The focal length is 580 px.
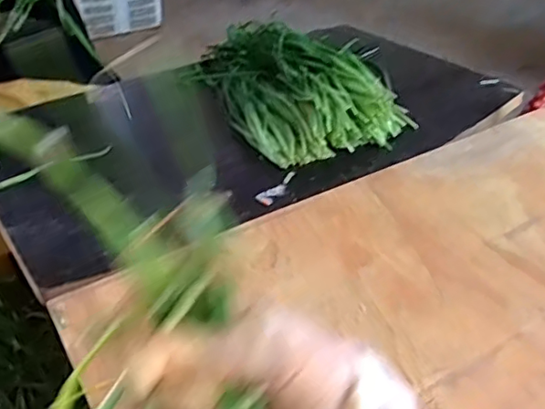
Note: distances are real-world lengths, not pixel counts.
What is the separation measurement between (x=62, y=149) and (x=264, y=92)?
1.128ft

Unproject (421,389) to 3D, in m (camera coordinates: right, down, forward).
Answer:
(0.134, 0.167, 0.527)

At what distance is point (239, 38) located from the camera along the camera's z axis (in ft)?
3.760

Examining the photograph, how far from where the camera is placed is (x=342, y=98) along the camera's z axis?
0.883 meters

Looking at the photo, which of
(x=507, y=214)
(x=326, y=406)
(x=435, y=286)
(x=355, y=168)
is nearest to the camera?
(x=326, y=406)

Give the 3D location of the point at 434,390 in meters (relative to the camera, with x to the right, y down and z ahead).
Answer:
(0.145, 0.167, 0.525)

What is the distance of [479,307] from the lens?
2.063 ft

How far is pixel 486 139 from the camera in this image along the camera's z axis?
911mm

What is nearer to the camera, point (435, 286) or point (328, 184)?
point (435, 286)

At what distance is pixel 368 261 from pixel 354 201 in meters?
0.114

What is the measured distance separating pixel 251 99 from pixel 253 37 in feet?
0.706

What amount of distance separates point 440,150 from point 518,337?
34.8cm

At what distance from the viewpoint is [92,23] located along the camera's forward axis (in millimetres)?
2725

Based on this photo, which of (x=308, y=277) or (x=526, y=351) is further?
(x=308, y=277)

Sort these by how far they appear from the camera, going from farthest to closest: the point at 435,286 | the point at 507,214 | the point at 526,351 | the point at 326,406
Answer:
the point at 507,214 > the point at 435,286 > the point at 526,351 > the point at 326,406

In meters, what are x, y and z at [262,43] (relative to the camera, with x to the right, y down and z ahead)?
(-0.020, -0.311, 1.130)

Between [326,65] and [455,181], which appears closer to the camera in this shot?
[455,181]

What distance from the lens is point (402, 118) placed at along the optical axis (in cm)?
95.7

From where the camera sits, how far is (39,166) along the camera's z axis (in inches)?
34.51

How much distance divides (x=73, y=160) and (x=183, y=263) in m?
0.755

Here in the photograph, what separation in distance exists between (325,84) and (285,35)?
6.37 inches

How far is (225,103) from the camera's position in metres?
1.043

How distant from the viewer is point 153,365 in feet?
0.665
